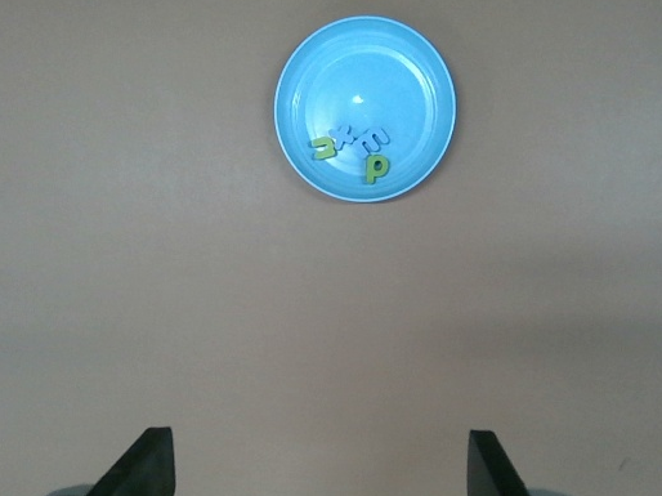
Q1. Need depth of point <66, 59> from the camera.
A1. ~608 mm

Q2. Distance of point <74, 43> relative to point <452, 134>?
A2. ~455 mm

Q3. I need to know if point <562, 205> is closer than 1000 mm to the camera. Answer yes or no.
A3. yes

